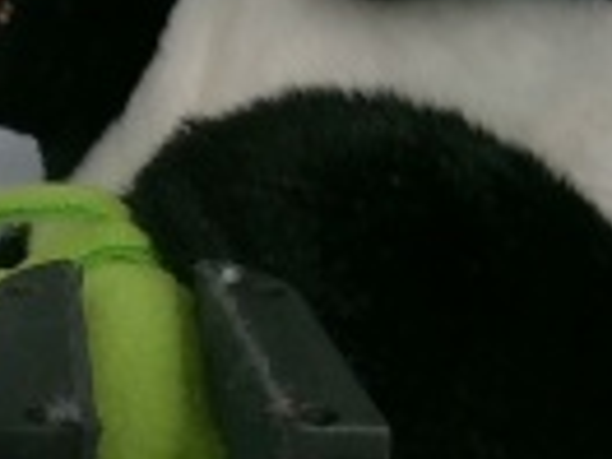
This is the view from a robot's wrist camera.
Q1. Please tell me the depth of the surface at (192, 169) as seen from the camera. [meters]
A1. 0.129

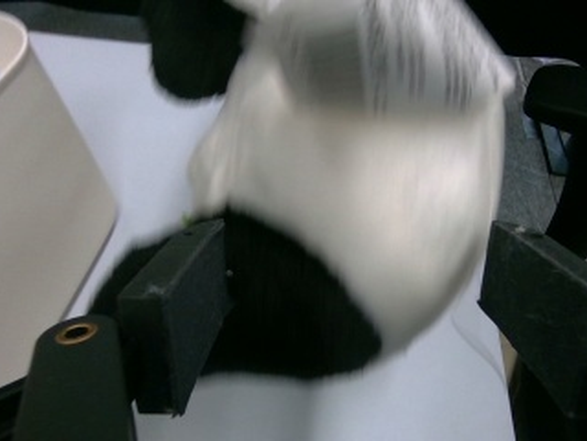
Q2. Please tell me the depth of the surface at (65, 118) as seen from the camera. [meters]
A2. 0.242

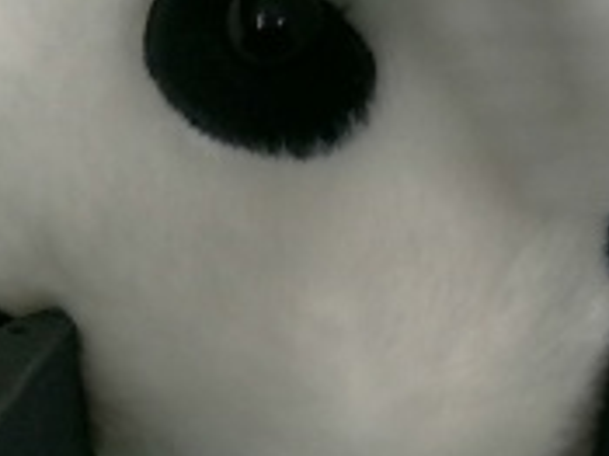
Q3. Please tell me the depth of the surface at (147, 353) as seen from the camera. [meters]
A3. 0.086

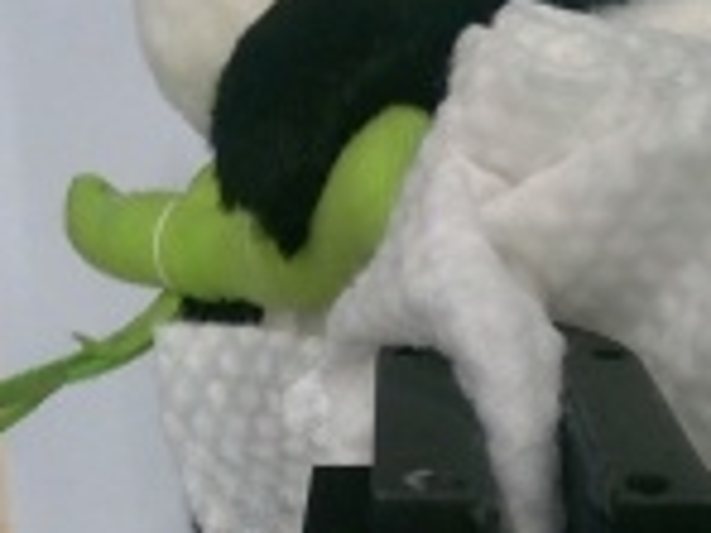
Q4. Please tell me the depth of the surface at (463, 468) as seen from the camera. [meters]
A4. 0.080

